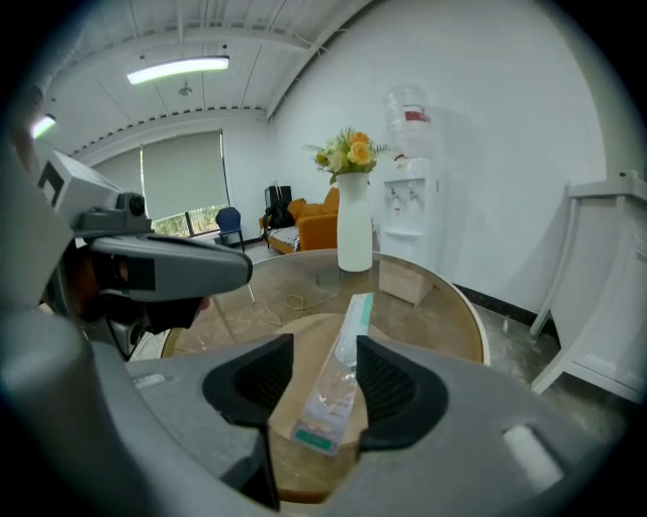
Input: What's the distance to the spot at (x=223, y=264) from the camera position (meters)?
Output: 0.084 m
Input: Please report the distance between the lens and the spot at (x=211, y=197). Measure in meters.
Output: 2.487 m
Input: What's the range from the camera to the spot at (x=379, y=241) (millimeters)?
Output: 1333 mm
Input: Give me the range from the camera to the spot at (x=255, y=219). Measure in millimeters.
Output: 2985 mm
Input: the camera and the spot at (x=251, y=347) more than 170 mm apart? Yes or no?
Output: no
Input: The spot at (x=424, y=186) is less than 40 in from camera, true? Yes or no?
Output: yes
